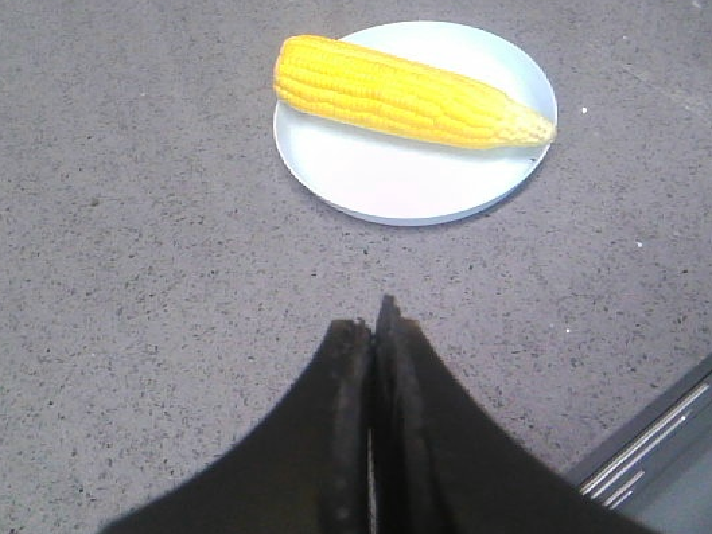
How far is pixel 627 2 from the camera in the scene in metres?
0.49

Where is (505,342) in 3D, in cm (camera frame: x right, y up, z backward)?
(7.8, -3.9, -34.5)

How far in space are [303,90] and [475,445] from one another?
36.1cm

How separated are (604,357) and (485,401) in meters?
0.07

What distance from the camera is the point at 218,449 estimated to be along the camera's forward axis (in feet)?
1.09

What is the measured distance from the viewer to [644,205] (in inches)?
15.08

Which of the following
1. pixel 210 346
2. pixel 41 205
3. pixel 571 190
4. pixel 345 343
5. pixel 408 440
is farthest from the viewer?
pixel 41 205

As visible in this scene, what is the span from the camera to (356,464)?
76 mm

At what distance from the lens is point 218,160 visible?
44.2 centimetres

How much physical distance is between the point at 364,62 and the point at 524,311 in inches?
7.01

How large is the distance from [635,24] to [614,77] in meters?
0.06

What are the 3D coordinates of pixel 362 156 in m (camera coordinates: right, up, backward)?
(0.004, 0.071, -0.423)

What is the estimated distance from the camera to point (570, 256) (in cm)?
36.9

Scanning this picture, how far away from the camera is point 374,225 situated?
15.63 inches

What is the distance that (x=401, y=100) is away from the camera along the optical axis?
0.39 m

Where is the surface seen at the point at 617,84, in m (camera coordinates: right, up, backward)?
(0.179, 0.125, -0.441)

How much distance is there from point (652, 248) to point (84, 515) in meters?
0.32

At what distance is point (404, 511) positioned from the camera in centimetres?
7.7

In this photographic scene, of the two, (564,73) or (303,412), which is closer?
(303,412)

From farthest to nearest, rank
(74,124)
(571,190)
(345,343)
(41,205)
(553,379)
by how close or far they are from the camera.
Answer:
(74,124) > (41,205) > (571,190) > (553,379) > (345,343)

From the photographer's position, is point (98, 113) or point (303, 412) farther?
point (98, 113)

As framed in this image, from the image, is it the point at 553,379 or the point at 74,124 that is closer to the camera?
the point at 553,379

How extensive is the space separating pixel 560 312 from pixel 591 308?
1.6 centimetres
